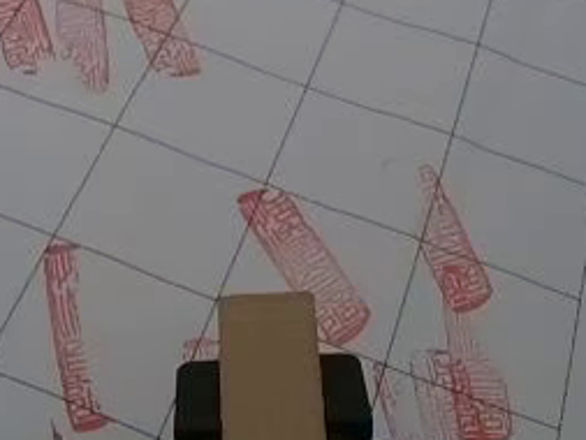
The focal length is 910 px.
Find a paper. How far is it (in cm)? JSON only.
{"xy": [193, 52], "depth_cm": 24.6}
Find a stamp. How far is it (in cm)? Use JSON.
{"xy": [290, 242], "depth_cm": 22.2}
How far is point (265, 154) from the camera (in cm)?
23.3
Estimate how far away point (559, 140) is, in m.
0.240
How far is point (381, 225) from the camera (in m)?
0.225
